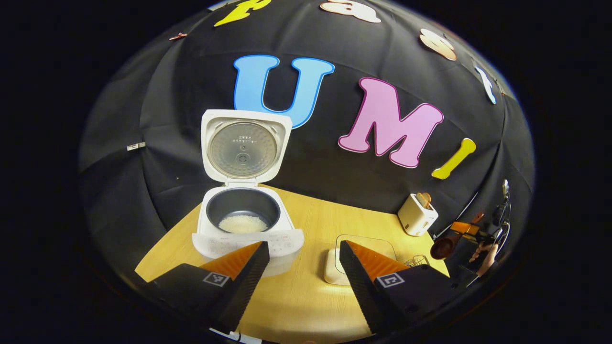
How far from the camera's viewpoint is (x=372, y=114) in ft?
1.40

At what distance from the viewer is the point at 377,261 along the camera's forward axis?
3.62 inches

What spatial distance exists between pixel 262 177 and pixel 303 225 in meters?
0.27

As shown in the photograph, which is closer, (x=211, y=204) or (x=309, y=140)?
(x=211, y=204)

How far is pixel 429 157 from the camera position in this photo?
0.48m

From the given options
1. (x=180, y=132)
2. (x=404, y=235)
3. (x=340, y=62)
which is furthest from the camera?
(x=404, y=235)

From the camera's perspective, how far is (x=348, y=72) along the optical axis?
1.151ft

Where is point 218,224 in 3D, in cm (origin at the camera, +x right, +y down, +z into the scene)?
(-26.5, 17.0, 39.0)

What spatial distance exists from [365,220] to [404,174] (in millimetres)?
307

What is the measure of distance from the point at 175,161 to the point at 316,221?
2.413 feet

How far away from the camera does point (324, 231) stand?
561 mm

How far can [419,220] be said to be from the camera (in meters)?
0.55

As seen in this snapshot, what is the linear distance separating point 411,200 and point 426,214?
5.29 inches

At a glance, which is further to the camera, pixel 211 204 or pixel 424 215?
pixel 424 215

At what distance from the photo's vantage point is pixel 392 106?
0.39 m

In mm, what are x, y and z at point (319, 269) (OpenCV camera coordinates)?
(44, 333, 395)

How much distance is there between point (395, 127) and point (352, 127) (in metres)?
0.15

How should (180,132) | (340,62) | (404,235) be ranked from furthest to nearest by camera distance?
1. (404,235)
2. (180,132)
3. (340,62)

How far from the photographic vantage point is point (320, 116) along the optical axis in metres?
0.46

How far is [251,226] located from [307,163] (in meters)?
0.33

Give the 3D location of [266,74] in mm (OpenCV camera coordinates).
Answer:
(-124, -364, 376)

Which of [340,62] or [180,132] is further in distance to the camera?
[180,132]

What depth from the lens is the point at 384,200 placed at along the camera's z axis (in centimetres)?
68.4
